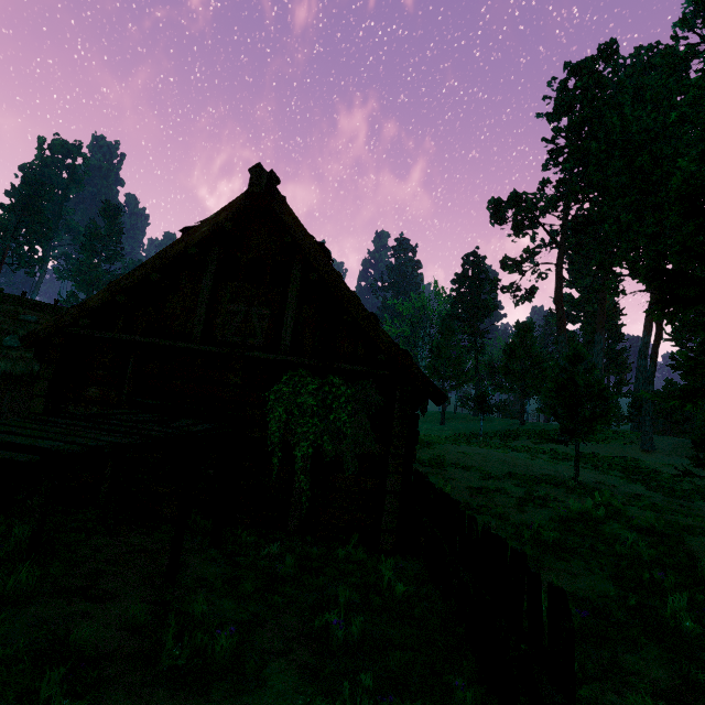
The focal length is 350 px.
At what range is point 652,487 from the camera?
17.0 metres

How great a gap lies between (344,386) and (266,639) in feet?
15.1

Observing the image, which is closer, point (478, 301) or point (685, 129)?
point (685, 129)

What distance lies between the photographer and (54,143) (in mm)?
69500

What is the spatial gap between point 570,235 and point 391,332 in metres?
32.5

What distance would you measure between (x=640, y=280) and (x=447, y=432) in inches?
1365

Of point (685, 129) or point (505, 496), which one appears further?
point (685, 129)

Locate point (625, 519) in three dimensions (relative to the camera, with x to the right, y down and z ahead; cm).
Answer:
(688, 421, 890)

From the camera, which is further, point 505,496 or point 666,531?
point 505,496

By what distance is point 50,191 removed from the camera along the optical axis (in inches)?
2442

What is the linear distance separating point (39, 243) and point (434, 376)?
2799 inches

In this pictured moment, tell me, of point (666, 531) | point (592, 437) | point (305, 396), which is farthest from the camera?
point (592, 437)

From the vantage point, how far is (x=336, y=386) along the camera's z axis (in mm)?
7699

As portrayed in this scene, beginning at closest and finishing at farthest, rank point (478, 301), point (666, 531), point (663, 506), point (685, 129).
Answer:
point (666, 531) → point (663, 506) → point (685, 129) → point (478, 301)

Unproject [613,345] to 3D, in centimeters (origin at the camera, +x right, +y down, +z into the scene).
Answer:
(4712, -129, 6375)

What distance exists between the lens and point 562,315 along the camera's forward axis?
31.1 meters

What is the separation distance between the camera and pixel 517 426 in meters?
36.9

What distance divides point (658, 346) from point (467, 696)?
31067 mm

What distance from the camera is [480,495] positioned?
36.2 feet

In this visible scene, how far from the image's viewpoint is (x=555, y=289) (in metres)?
32.0

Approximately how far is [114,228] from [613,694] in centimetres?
8556

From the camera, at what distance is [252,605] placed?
4.46 m

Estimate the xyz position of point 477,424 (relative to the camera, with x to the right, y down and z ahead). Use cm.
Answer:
(1553, 896, 4378)
